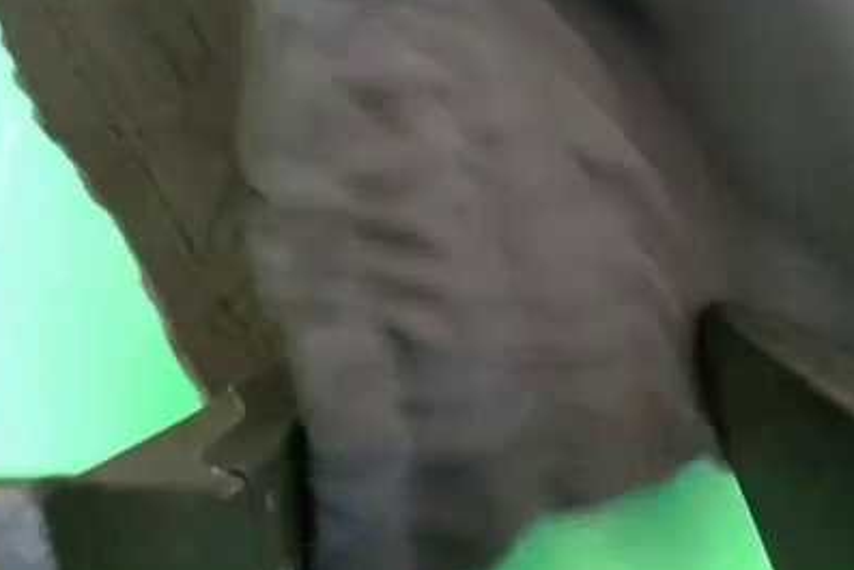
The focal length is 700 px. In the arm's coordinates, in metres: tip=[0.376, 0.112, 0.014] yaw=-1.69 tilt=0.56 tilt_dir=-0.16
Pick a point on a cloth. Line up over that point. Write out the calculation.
Cloth: pixel (487, 272)
Where the gripper would land: (549, 345)
Error right in the picture: about -0.011 m
Error up in the picture: about 0.009 m
Picture right, in the arm's axes = (cos(yaw), sin(yaw)) = (cos(-1.69), sin(-1.69)) = (-0.119, -0.993)
Picture up, in the arm's axes = (-sin(yaw), cos(yaw)) = (0.993, -0.119)
Move = error right * picture right + error up * picture up = -0.011 * (-0.119, -0.993) + 0.009 * (0.993, -0.119) = (0.010, 0.010) m
Target = tip + move = (0.376, 0.112) + (0.010, 0.010) = (0.386, 0.122) m
Distance to move = sqrt(0.010^2 + 0.010^2) = 0.014 m
Already lined up (within 0.02 m)? 0.014 < 0.02, so yes
